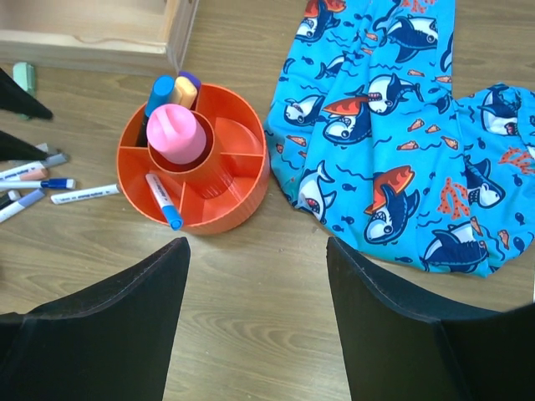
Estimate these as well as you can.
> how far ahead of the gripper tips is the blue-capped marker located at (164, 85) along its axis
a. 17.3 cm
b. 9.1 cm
a
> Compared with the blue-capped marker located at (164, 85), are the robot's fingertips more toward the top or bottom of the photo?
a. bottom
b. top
a
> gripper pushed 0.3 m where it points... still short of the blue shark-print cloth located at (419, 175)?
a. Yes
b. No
b
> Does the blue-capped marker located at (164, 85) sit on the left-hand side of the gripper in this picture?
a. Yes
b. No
a
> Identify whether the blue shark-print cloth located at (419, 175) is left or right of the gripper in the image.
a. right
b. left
a
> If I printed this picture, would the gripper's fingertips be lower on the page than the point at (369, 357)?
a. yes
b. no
b
